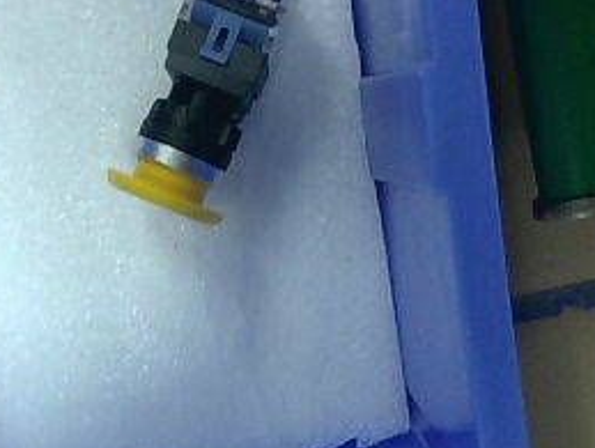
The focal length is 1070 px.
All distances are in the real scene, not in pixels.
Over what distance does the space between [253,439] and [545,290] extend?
4.76 inches

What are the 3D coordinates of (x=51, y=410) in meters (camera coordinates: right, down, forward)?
(-0.083, 0.063, 0.352)

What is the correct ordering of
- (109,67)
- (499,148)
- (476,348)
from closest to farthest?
(476,348) < (109,67) < (499,148)

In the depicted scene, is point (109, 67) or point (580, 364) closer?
point (109, 67)

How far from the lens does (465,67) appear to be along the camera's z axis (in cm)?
24.7

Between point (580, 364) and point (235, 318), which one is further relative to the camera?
point (580, 364)

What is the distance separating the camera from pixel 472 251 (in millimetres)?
251

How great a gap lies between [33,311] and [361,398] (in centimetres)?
11.4

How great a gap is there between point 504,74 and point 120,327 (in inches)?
6.17

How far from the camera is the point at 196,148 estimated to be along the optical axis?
0.32 m

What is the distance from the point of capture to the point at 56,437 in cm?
35.3

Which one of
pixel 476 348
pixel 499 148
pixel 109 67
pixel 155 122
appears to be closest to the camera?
pixel 476 348

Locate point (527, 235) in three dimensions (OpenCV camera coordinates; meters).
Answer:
(0.082, 0.005, 0.394)

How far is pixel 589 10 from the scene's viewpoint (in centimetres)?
31.5

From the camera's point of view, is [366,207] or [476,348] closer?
[476,348]

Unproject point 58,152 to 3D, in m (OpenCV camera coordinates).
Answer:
(-0.079, -0.024, 0.347)

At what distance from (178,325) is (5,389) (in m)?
0.06

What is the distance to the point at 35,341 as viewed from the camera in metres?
0.35

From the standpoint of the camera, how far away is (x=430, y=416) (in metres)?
0.32

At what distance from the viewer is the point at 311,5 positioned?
0.35 m

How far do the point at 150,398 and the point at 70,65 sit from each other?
114 mm

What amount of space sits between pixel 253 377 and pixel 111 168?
88 millimetres

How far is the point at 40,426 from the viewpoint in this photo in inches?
13.86
